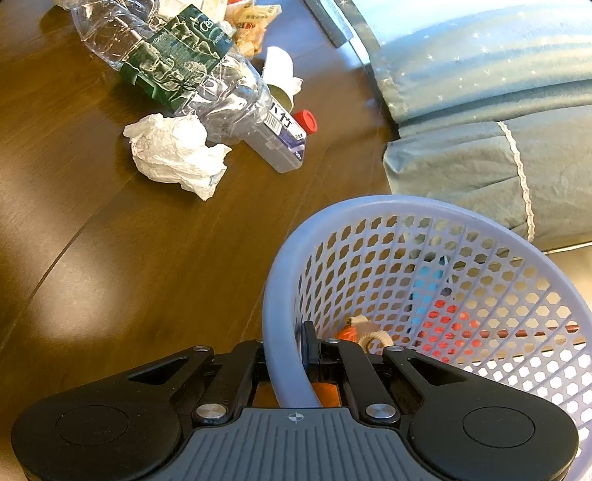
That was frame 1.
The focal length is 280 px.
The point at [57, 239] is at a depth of 11 centimetres.
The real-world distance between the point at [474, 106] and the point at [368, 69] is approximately 34 centimetres.
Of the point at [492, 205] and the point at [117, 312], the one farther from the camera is the point at [492, 205].
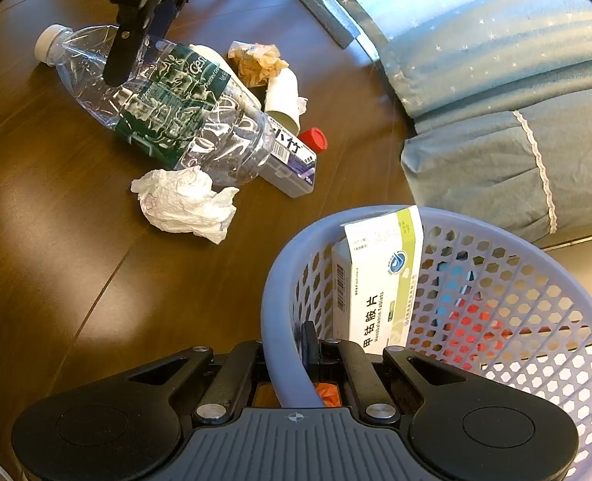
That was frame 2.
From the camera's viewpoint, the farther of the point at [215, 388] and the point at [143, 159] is the point at [143, 159].
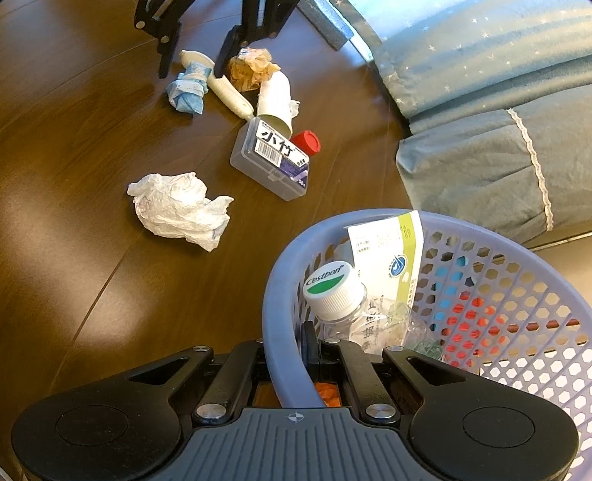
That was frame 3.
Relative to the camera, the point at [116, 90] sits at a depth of 19 centimetres.
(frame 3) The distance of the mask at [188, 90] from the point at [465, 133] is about 60 centimetres.
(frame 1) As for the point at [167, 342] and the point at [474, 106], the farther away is the point at [474, 106].
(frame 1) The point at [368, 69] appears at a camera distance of 74 centimetres.
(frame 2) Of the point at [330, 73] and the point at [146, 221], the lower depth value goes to the point at [146, 221].
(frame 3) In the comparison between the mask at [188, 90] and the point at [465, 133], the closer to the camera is the mask at [188, 90].
